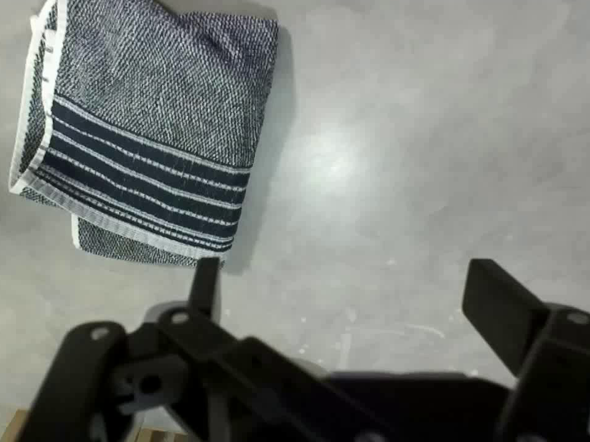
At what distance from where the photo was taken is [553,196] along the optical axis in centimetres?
47.9

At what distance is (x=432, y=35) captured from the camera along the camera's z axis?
40.1cm

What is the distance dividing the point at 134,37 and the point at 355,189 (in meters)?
0.253

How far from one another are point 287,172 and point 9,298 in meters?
0.402

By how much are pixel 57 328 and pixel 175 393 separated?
22.04 inches

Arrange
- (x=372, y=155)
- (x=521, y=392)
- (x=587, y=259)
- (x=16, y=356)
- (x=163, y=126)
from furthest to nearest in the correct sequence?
(x=16, y=356) > (x=587, y=259) > (x=372, y=155) > (x=163, y=126) > (x=521, y=392)

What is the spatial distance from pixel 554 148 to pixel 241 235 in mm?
324

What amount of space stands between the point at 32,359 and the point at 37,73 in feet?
1.372

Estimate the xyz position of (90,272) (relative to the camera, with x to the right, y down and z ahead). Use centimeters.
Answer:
(-24.9, 6.3, 53.3)

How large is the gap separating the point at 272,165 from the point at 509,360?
0.348m

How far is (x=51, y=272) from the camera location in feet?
1.754

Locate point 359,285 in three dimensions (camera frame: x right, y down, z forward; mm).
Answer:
(75, 76, 538)

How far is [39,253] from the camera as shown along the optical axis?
0.519 metres

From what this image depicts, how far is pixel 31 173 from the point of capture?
0.412m

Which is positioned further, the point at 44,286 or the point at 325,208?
the point at 44,286

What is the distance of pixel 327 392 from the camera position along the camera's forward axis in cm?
8.1

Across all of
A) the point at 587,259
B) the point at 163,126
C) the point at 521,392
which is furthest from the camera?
the point at 587,259

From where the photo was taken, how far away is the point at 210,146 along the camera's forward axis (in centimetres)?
40.9

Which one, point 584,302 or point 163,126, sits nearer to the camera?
point 163,126

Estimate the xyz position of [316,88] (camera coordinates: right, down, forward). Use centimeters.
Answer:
(2.0, -12.3, 42.1)

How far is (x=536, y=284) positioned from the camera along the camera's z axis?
53.7cm

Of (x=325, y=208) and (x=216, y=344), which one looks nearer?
(x=216, y=344)

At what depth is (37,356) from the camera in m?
0.613
